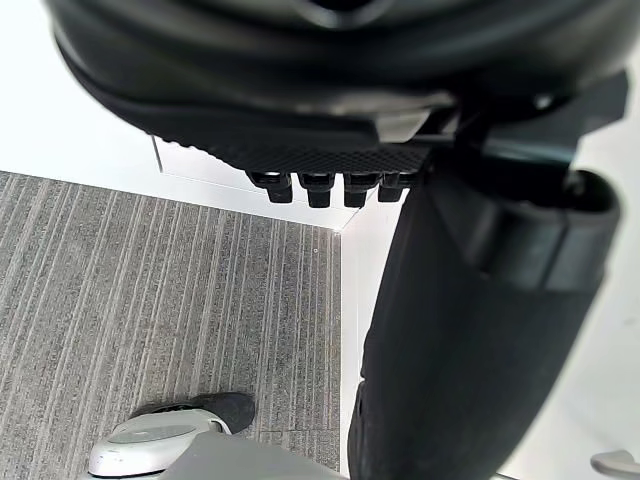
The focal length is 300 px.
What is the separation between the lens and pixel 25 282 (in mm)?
510

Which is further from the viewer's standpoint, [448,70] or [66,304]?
[66,304]

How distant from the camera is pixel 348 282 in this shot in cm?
65.3

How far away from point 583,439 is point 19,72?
2.230ft

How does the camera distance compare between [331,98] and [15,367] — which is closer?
[331,98]

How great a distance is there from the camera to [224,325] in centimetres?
59.0

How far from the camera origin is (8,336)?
0.476 metres

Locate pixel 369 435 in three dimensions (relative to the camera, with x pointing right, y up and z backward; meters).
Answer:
(0.009, -0.043, -0.072)

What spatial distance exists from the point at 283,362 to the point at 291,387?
1.96 inches

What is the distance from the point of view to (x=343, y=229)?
28.41 inches

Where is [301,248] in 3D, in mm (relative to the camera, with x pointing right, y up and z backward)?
(-75, 16, -692)

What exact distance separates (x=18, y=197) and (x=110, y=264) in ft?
0.693

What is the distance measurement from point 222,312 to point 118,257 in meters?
0.221

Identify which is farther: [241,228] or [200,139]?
[241,228]

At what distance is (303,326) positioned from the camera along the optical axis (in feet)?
2.084

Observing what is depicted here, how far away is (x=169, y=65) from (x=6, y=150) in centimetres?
71.4

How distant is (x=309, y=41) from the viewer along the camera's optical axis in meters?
0.043

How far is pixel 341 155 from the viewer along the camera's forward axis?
6.7 cm

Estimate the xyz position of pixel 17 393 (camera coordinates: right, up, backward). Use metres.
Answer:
(-0.497, -0.217, -0.456)

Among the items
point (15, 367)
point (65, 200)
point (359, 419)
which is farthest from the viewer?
point (65, 200)

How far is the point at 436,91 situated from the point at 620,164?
234 mm

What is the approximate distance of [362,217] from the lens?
2.061 feet

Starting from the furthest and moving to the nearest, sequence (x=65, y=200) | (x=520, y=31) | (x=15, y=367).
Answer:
(x=65, y=200), (x=15, y=367), (x=520, y=31)
